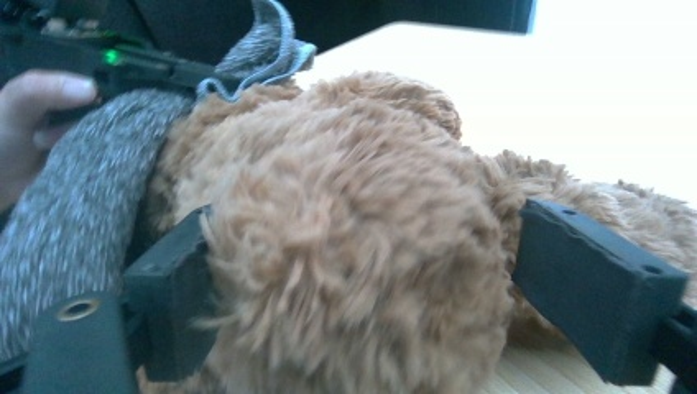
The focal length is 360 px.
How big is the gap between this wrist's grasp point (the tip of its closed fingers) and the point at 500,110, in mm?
282

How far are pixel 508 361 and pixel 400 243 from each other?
0.123 m

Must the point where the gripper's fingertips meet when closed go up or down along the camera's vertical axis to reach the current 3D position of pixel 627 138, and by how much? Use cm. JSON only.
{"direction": "up", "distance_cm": 5.2}

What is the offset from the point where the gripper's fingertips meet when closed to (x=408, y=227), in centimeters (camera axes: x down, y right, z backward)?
(0.0, 0.5, 3.3)

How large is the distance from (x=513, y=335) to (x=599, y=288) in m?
0.114

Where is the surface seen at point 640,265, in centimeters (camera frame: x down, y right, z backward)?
(1.3, 5.5, -6.7)

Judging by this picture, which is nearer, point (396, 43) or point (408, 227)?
point (408, 227)

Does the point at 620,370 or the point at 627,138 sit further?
the point at 627,138

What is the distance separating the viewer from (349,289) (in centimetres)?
7.7

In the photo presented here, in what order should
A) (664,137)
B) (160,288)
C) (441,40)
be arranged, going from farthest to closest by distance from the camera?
(441,40), (664,137), (160,288)

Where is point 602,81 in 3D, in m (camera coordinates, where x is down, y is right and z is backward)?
(-0.115, 0.254, -0.354)

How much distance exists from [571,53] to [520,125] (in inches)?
7.16

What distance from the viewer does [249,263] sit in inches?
3.01

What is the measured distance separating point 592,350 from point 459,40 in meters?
0.530

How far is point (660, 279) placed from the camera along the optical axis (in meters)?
0.064

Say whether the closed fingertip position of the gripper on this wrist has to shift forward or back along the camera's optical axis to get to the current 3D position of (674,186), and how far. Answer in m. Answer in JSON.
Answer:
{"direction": "forward", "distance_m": 0.118}

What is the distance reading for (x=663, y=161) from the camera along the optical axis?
0.822 ft

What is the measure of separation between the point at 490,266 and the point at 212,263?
0.063m

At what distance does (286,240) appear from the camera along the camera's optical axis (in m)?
0.077

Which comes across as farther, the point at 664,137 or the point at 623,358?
the point at 664,137

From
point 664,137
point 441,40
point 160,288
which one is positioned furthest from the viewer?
point 441,40

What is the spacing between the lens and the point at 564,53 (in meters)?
0.421

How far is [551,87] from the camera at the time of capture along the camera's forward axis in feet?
1.184

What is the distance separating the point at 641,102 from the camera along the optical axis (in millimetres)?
312

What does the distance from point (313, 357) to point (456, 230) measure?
42 mm

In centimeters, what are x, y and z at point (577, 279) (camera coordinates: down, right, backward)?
(1.8, 4.9, -7.6)

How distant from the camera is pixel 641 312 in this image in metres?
0.065
